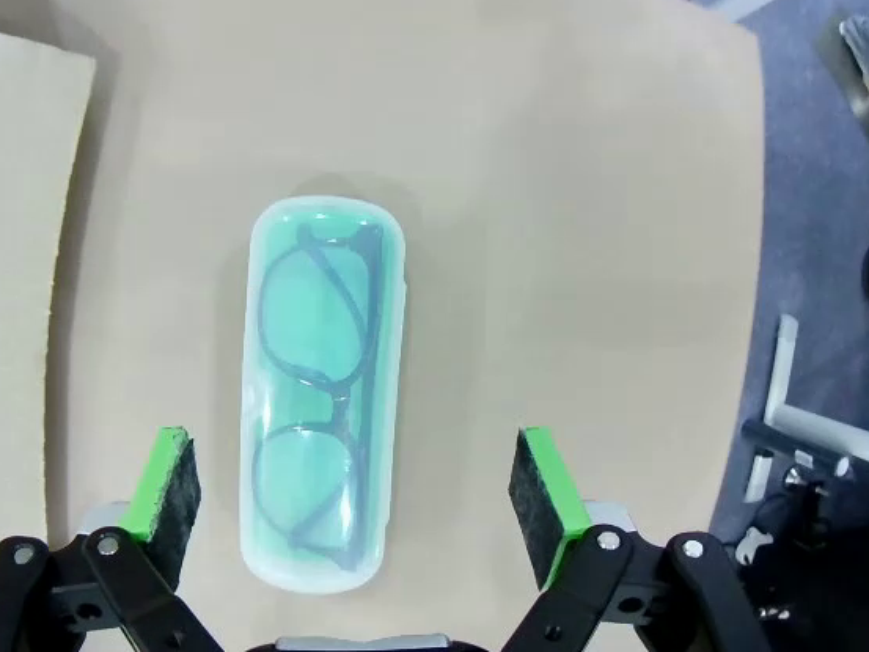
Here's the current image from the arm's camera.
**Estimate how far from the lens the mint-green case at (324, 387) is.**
219 mm.

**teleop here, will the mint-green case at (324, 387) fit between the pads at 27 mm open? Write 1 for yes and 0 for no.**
0

